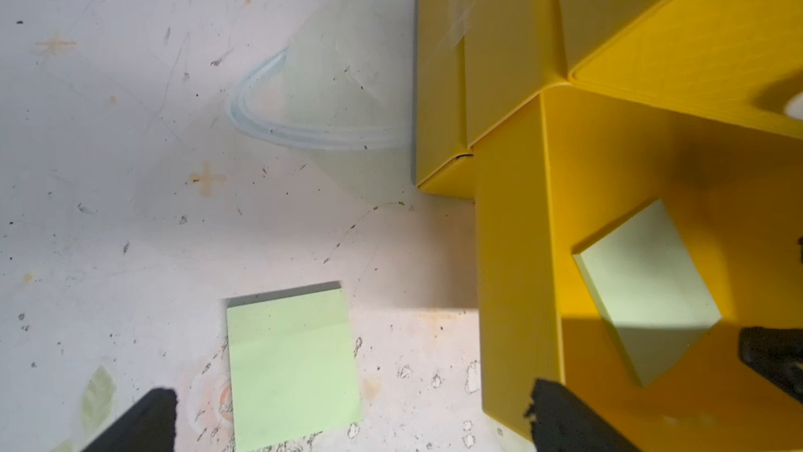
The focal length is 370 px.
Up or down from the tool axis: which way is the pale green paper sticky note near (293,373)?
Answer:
Shift down.
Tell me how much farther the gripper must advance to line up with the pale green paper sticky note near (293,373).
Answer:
9.7cm along the approach axis.
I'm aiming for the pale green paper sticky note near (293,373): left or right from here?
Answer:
Looks like left.
